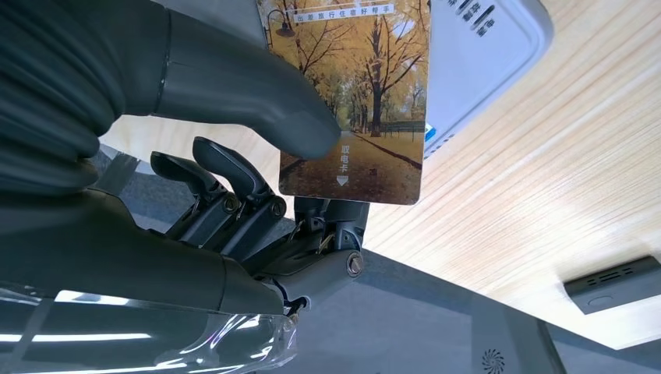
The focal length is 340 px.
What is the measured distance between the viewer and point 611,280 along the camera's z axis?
0.318 meters
